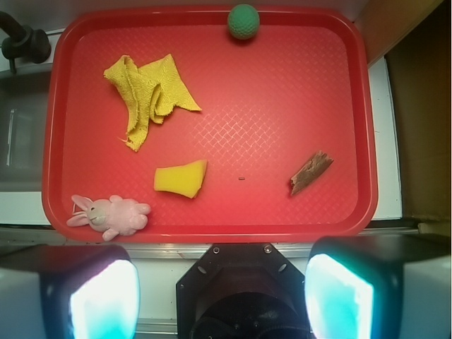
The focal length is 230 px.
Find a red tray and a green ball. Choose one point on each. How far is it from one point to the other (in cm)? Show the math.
Red tray: pixel (282, 85), depth ≈ 29.2 cm
Green ball: pixel (244, 20), depth ≈ 26.8 cm
Gap in the image plane ≈ 8.7 cm
Depth gap = 29.2 − 26.8 = 2.4 cm
Straight-line distance = √(gap in the image plane² + depth gap²) = √(8.7² + 2.4²) = 9.0 cm
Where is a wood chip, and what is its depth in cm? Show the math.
Location: (311, 171)
Edge pixels: (291, 191), (327, 155)
Size in pixels = √((327 − 291)² + (191 − 155)²) = 51 px
True size ≈ 6.1 cm
Depth = focal length × true size ÷ size in pixels = 230 × 6.1 ÷ 51 = 27.5 cm
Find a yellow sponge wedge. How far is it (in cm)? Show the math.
Location: (181, 179)
Edge pixels: (154, 179), (203, 179)
Size in pixels = 203 − 154 = 49 px
True size ≈ 5.9 cm
Depth = focal length × true size ÷ size in pixels = 230 × 5.9 ÷ 49 = 27.7 cm
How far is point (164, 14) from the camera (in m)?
0.285
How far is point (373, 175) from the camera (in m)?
0.268
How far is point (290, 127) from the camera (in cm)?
28.7
